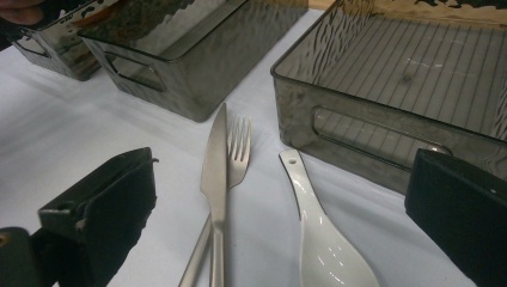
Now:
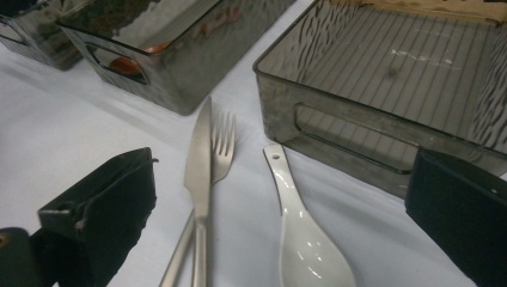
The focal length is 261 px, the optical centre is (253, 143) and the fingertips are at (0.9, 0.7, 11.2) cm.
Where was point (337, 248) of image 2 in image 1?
[359, 253]
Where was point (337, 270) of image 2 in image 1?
[361, 276]
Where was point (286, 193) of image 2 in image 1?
[304, 197]
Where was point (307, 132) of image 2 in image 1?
[324, 135]
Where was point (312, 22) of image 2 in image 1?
[326, 29]
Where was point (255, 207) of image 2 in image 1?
[272, 212]
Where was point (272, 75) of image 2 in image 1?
[289, 79]
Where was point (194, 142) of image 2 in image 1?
[209, 148]
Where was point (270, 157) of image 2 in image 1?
[287, 162]
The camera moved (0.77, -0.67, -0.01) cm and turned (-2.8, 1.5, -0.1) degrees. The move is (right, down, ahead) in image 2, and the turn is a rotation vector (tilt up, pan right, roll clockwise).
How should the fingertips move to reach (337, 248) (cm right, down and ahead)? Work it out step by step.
Match in image 1: (359, 253)
Lens distortion: small
With the camera's turn undone = (359, 253) rotated by (2.8, -1.5, 0.1) degrees = (349, 237)
Disparity in x = 349 − 337 = 12 px
Pixels from centre = 349 − 253 = 96 px
Depth = (focal length × move right − pixels from centre × move ahead) ÷ disparity = (261 × 0.77 − 96 × (-0.01)) ÷ 12 = (200.97 − (-0.96)) ÷ 12 = 201.93 ÷ 12 = 16.8 cm
Right of the camera = (x − centre x) × depth ÷ focal length = (337 − 253) × 16.8 ÷ 261 = 5.4 cm
Down from the camera = (y − centre y) × depth ÷ focal length = (248 − 143) × 16.8 ÷ 261 = 6.8 cm
From the fingertips = (right, down, depth) − fingertips = (5.4, 6.8, 16.8) − (0.9, 0.7, 11.2) = (4.5, 6.1, 5.6) cm
Would closing now pinch that exact spot? no
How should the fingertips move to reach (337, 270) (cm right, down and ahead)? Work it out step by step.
Match in image 1: (361, 276)
Lens distortion: small
With the camera's turn undone = (361, 276) rotated by (2.8, -1.5, 0.1) degrees = (350, 259)
Disparity in x = 350 − 337 = 13 px
Pixels from centre = 350 − 253 = 97 px
Depth = (focal length × move right − pixels from centre × move ahead) ÷ disparity = (261 × 0.77 − 97 × (-0.01)) ÷ 13 = (200.97 − (-0.97)) ÷ 13 = 201.94 ÷ 13 = 15.5 cm
Right of the camera ≈ 5.1 cm
Down from the camera ≈ 7.7 cm
From the fingertips = (right, down, depth) − fingertips = (5.1, 7.7, 15.5) − (0.9, 0.7, 11.2) = (4.2, 7.0, 4.3) cm
Would closing now pinch that exact spot? no
